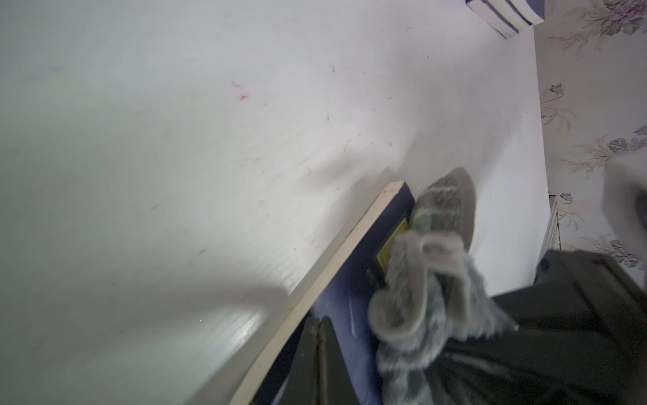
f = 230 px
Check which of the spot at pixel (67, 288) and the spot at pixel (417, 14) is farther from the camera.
The spot at pixel (417, 14).

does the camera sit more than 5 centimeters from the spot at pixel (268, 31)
Yep.

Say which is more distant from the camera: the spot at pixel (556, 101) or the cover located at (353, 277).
The spot at pixel (556, 101) is further away.

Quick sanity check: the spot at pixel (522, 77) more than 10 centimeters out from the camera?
Yep.

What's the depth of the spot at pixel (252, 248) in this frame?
About 9.0 centimeters from the camera.

